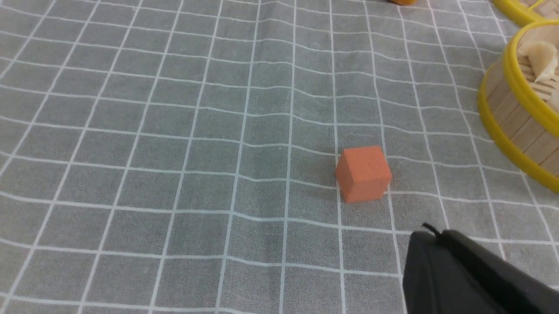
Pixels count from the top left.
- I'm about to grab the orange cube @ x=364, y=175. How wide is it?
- Maybe 4.9 centimetres.
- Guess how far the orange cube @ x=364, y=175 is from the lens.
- Approximately 33.6 centimetres.
